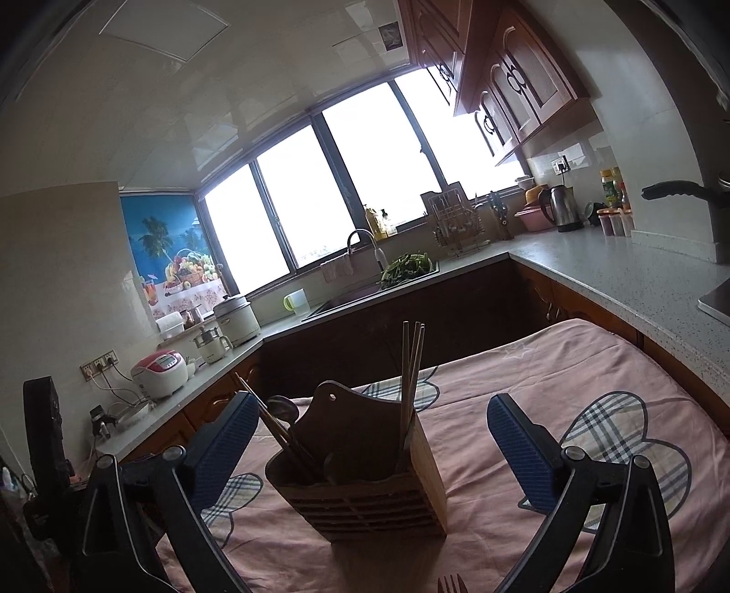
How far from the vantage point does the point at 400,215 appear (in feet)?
6.370

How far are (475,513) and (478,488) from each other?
37 mm

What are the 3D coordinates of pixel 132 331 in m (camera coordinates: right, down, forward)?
(-1.434, 0.113, 1.230)

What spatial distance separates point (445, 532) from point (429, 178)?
6.668ft

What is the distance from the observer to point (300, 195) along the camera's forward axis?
2073 mm

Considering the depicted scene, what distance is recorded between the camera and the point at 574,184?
3.559 feet

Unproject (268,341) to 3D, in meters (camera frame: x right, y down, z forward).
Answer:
(-0.612, 0.172, 1.589)

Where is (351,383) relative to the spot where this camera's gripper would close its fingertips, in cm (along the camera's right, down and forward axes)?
(-11.0, 36.1, 141.4)

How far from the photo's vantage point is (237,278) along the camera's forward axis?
2.403 m

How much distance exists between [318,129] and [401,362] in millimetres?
1849

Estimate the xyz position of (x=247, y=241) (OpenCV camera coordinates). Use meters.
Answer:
(-1.093, -0.639, 2.272)

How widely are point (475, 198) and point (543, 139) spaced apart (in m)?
0.647

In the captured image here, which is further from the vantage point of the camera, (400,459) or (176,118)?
(176,118)

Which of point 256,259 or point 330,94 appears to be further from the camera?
point 256,259

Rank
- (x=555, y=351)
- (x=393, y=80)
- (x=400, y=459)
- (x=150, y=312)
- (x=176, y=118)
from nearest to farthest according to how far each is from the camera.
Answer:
(x=400, y=459) → (x=555, y=351) → (x=176, y=118) → (x=150, y=312) → (x=393, y=80)

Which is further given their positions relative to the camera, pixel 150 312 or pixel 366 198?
pixel 366 198

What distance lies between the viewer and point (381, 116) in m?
1.753

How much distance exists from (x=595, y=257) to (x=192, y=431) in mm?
1599

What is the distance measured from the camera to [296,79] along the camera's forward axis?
1316 mm

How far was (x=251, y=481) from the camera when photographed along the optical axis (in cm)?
40.4

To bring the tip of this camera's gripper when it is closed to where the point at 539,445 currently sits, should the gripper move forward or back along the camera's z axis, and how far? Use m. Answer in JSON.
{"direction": "back", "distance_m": 0.058}

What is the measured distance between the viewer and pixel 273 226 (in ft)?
7.094

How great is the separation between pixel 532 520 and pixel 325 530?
220mm

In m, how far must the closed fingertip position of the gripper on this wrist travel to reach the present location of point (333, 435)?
0.162

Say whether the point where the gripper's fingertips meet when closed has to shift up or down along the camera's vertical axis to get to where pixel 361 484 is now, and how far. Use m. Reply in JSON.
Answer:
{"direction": "down", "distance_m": 0.108}

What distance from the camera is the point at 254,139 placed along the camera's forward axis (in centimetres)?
189.9

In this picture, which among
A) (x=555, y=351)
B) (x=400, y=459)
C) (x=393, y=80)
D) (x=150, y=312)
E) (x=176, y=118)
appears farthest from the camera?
(x=393, y=80)
